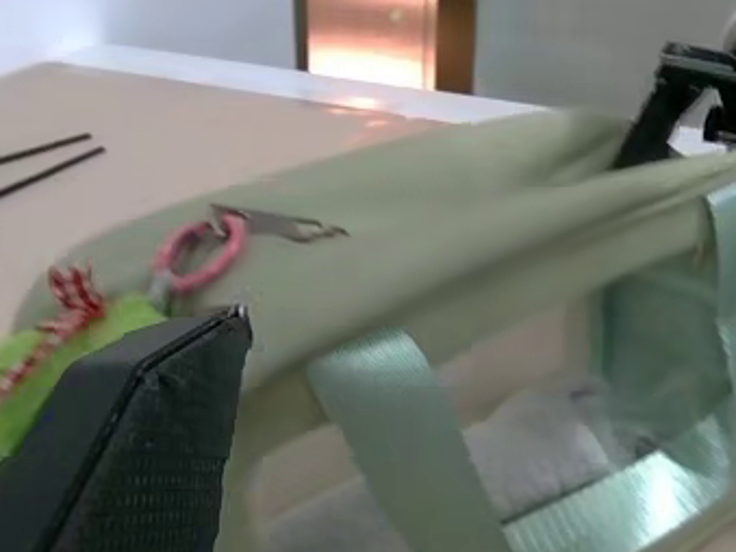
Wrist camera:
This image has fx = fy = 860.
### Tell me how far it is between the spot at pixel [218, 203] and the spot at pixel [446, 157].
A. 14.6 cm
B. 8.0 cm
B

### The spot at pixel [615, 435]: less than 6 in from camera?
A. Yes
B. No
B

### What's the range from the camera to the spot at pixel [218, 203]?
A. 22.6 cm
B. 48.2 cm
A

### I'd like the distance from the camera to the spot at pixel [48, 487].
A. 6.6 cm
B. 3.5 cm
A

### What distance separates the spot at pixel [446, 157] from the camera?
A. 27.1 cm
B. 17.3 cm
A

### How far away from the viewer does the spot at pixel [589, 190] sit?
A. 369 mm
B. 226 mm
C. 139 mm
B

